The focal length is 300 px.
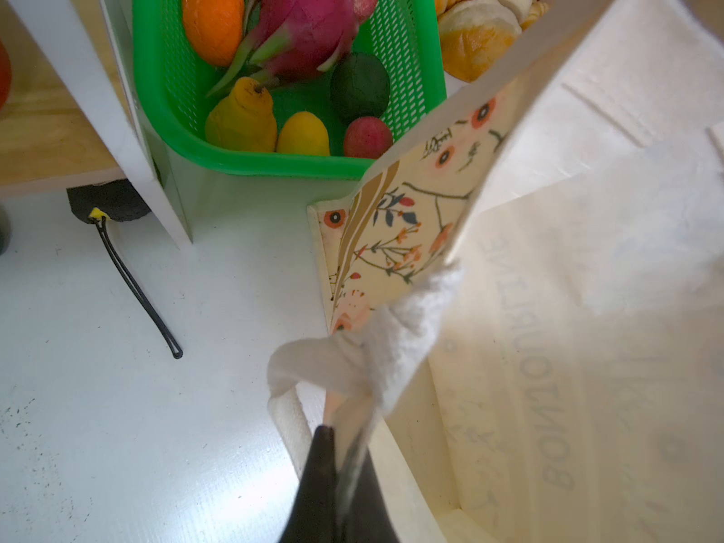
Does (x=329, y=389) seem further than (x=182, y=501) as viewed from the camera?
No

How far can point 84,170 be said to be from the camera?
5.17 inches

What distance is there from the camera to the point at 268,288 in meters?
0.310

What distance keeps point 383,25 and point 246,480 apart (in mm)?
488

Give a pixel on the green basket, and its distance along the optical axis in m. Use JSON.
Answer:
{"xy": [169, 93], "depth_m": 0.228}

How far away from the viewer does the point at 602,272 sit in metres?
0.202

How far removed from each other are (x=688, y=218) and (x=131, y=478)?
41.4cm

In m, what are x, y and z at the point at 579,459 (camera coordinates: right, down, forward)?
(0.166, 0.135, 0.245)

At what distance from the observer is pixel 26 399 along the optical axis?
22.6 centimetres

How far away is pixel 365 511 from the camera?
6.3 centimetres

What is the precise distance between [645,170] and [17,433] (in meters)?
0.445

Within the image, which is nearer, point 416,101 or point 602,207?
point 602,207

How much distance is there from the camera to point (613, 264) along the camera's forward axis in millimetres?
193

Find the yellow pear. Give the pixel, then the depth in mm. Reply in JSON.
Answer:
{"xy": [242, 118], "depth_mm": 250}

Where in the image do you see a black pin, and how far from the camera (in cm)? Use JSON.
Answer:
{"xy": [133, 283], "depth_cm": 25.8}

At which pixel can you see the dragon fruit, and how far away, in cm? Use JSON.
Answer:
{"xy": [305, 32], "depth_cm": 28.0}

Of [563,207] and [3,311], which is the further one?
[3,311]

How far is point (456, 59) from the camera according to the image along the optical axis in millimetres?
421

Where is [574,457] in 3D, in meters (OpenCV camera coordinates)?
(0.164, 0.135, 0.248)

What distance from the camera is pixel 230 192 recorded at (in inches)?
12.12

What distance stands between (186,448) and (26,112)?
0.258 meters
